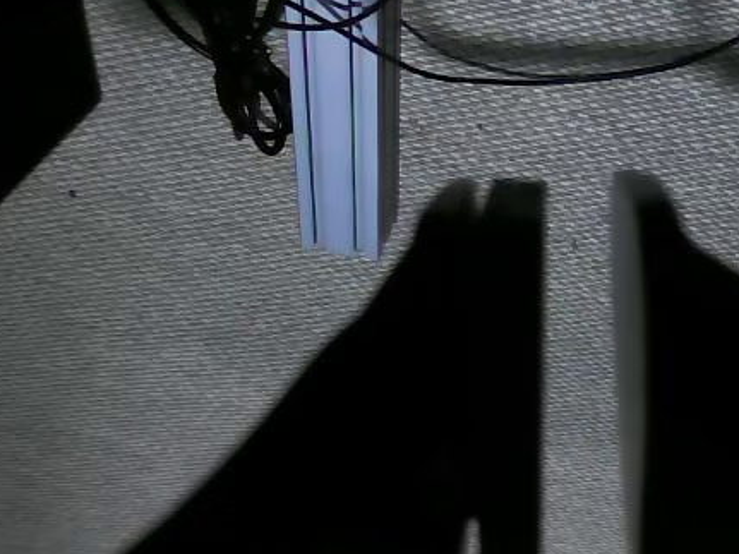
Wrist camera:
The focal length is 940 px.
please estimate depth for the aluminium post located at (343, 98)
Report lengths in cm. Roughly 68 cm.
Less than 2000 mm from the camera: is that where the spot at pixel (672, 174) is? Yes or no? Yes
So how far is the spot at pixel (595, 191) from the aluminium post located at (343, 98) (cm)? My estimate is 20 cm.
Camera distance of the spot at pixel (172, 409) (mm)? I'd say 1020 mm.
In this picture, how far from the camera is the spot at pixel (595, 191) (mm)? Approximately 718 mm.
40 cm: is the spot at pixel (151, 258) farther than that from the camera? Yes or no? Yes
